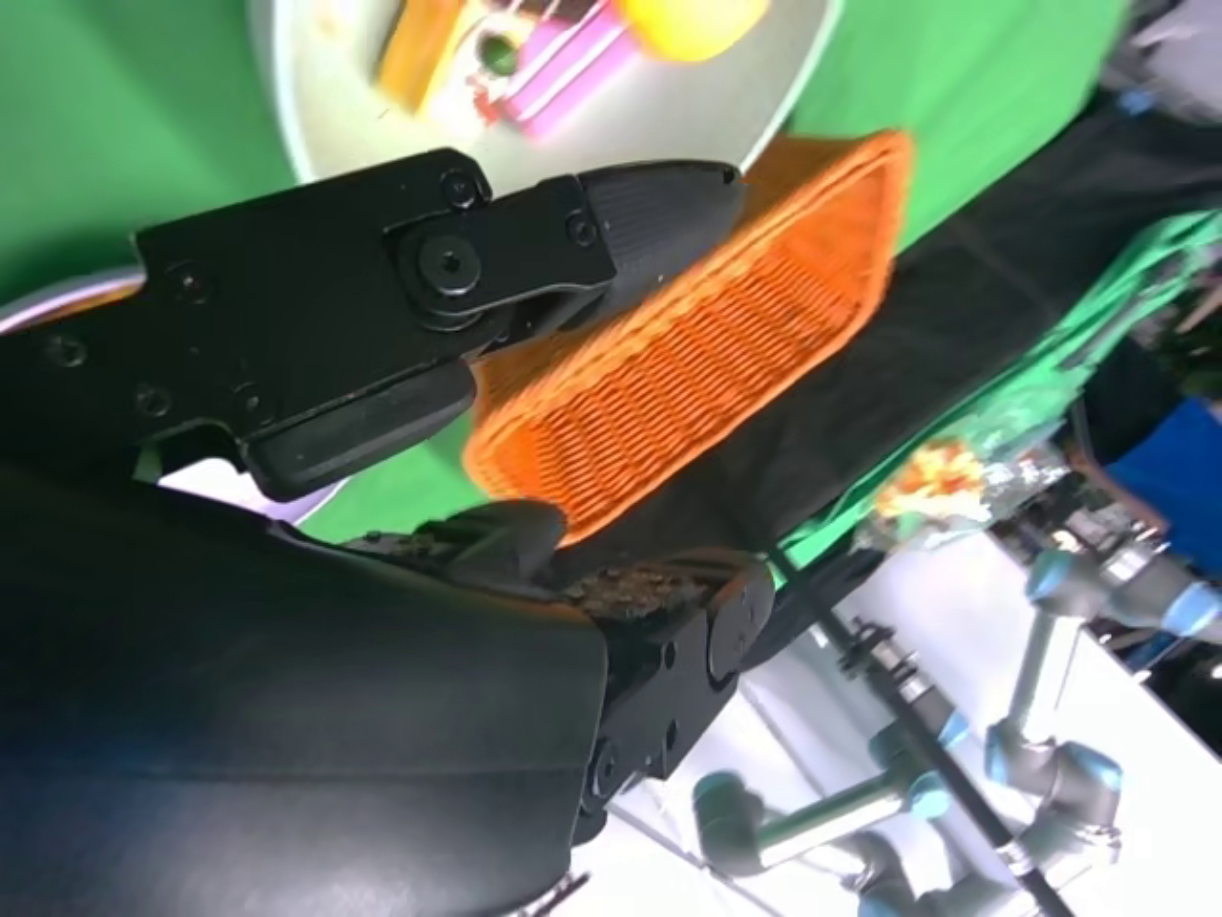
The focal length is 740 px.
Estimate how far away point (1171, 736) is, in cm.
156.9
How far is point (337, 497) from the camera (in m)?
0.441
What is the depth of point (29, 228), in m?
0.236
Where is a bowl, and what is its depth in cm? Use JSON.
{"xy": [650, 119], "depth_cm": 33.0}
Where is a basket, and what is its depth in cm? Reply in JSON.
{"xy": [707, 363], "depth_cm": 51.7}
